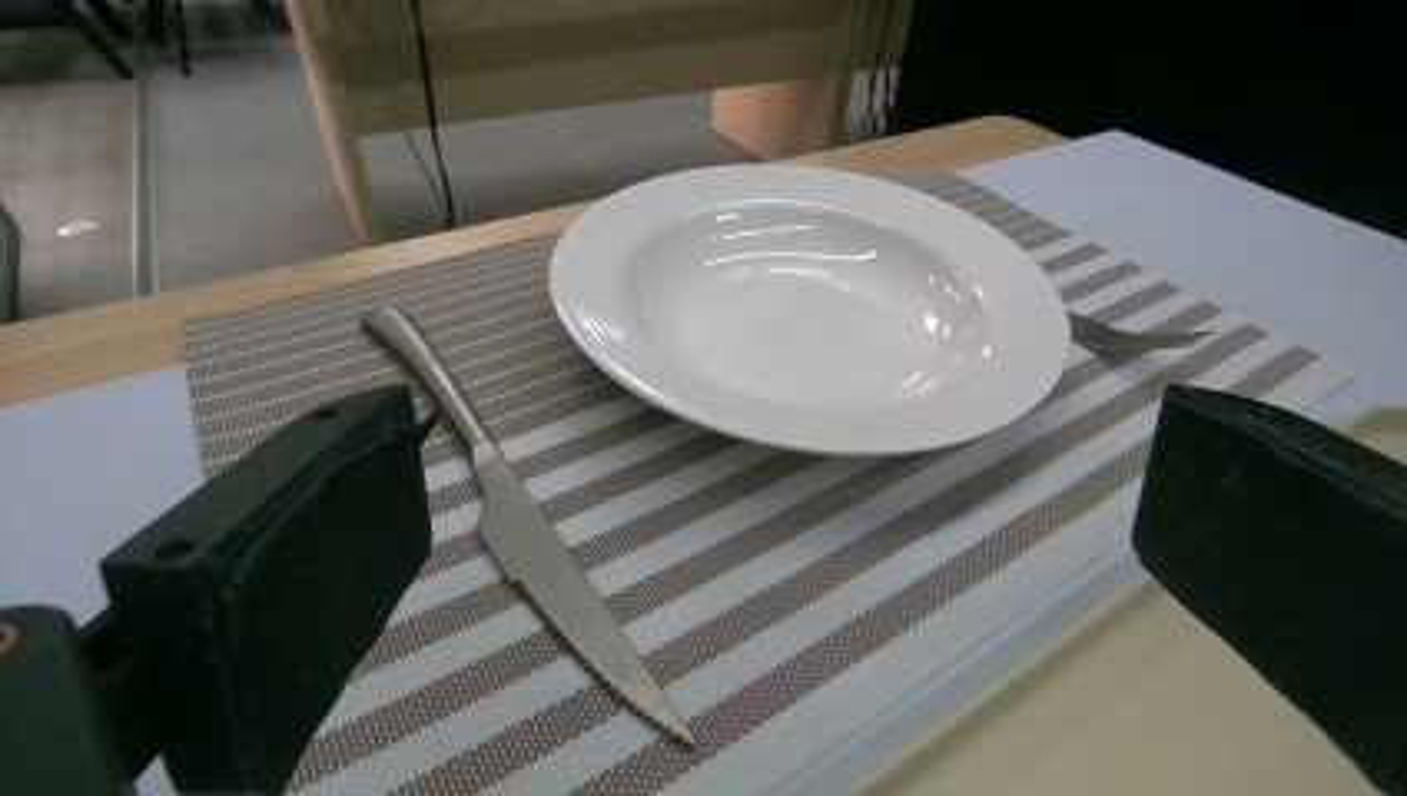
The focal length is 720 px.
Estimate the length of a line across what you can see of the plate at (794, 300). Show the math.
Real size ≈ 20.4 cm
Edge pixels: (559, 310), (1063, 310)
Apparent size = 1063 − 559 = 504 px
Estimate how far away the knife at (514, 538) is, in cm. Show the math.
Real size ≈ 2.0 cm
Edge pixels: (491, 554), (544, 519)
Apparent size = √((544 − 491)² + (554 − 519)²) = 64 px
Distance from the camera = focal length × real size / apparent size = 720 × 2.0 / 64 = 22.5 cm
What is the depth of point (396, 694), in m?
0.19
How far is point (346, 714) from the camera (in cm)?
18.8
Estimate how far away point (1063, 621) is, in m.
0.22
